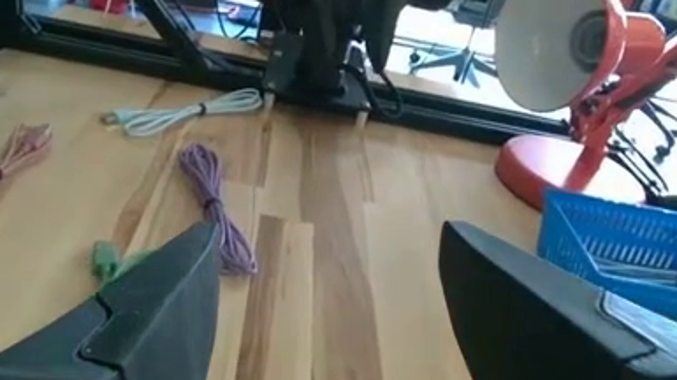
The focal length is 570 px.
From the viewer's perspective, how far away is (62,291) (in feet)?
1.135

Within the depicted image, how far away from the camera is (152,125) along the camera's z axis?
53.3 centimetres

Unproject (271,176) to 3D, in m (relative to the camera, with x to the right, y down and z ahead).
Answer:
(-0.062, -0.013, 0.517)

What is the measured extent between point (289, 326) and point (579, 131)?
0.380 m

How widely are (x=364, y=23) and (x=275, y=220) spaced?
0.562ft

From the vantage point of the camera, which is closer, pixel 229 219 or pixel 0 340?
pixel 0 340

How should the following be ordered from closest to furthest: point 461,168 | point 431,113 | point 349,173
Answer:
point 349,173
point 461,168
point 431,113

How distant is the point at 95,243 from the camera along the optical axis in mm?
377

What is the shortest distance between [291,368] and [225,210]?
15.6 cm

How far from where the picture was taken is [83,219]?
1.329ft

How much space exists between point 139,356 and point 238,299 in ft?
1.068

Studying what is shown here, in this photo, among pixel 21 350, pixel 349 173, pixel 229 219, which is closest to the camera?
pixel 21 350

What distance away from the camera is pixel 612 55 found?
45.7 cm

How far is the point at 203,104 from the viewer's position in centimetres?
58.1

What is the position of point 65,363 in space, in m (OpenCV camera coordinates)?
(-0.028, 0.018, 0.057)

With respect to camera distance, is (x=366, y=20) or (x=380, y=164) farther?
(x=380, y=164)

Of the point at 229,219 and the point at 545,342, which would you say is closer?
the point at 545,342

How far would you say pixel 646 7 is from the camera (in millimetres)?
2185

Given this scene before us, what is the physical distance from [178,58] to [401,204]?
30.4 cm

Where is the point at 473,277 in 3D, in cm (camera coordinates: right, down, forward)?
(2.1, 1.4, 9.4)

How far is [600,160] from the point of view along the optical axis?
632mm

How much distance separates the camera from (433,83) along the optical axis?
779 mm

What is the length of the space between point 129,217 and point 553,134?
52.0 centimetres
